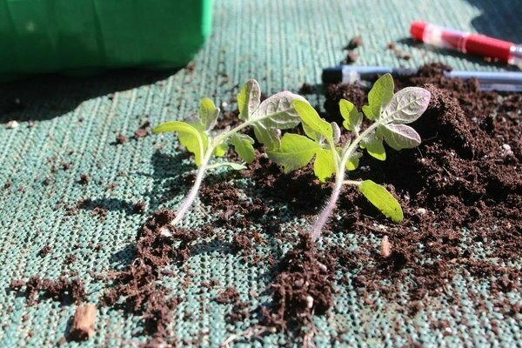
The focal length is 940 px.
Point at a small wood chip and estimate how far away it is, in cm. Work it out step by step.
Location: (83, 323)
Edges: (76, 340), (90, 304)
Apparent size = sqrt((90 - 76)^2 + (340 - 304)^2) = 39 px
True size ≈ 1.4 cm
Depth = focal length * true size / apparent size = 940 * 1.4 / 39 = 33.7 cm
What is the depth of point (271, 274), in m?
0.349
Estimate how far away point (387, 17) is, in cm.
55.2
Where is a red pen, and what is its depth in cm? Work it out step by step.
Location: (467, 43)
Edges: (410, 29), (521, 56)
Apparent size = sqrt((521 - 410)^2 + (56 - 29)^2) = 114 px
True size ≈ 6.1 cm
Depth = focal length * true size / apparent size = 940 * 6.1 / 114 = 50.3 cm
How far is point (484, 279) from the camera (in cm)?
34.7
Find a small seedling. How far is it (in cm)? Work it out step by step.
Location: (349, 154)
Edges: (284, 171), (429, 93)
Apparent size = sqrt((429 - 284)^2 + (171 - 93)^2) = 165 px
True size ≈ 6.5 cm
Depth = focal length * true size / apparent size = 940 * 6.5 / 165 = 37.0 cm
